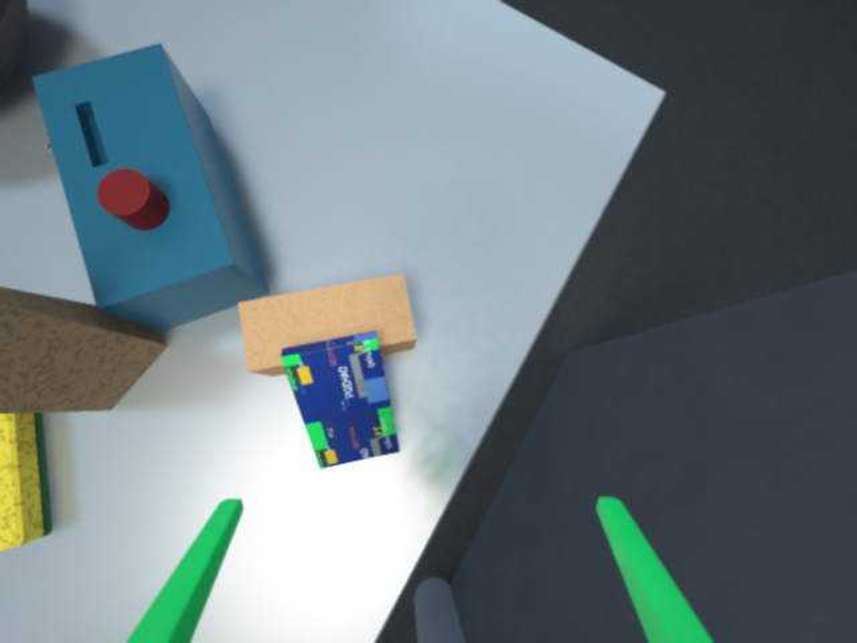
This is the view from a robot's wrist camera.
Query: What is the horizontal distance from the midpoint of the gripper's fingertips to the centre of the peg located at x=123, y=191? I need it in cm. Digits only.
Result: 19
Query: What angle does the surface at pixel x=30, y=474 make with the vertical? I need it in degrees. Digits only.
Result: 1
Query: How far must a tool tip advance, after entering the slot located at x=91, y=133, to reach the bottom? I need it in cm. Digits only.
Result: 1
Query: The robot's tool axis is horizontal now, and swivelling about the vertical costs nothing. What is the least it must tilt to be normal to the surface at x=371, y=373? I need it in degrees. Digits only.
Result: 49
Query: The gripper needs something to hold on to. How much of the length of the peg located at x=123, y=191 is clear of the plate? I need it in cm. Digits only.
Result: 2
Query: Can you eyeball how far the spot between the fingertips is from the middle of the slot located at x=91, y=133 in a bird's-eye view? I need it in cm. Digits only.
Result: 25
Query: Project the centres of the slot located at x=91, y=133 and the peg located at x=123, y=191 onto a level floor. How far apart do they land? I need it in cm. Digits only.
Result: 5
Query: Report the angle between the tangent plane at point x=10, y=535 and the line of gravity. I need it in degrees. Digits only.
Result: 88
